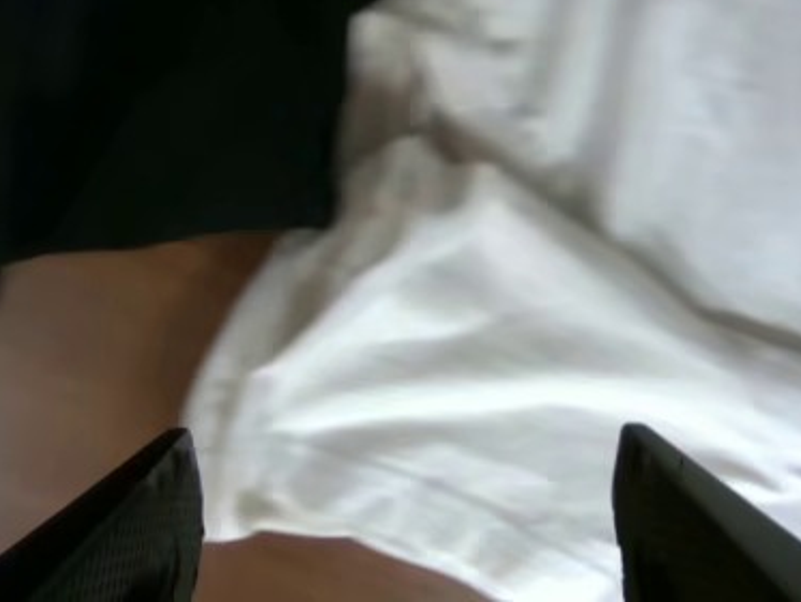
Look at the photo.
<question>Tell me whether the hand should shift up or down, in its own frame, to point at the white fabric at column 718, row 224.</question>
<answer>Go down.</answer>
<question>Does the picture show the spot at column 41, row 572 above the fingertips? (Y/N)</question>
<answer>N.</answer>
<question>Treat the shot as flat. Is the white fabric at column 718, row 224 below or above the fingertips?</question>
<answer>In the shot, the white fabric at column 718, row 224 is above the fingertips.</answer>
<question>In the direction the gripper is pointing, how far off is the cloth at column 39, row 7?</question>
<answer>Around 15.4 cm forward.</answer>
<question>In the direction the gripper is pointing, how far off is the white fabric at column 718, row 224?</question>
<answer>Around 14.7 cm forward.</answer>
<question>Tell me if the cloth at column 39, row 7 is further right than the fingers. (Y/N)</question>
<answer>N.</answer>
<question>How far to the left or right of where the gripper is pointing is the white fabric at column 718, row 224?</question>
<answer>10.7 cm right, approximately.</answer>
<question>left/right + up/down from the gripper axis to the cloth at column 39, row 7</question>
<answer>Shift 11.7 cm left and 3.5 cm up.</answer>
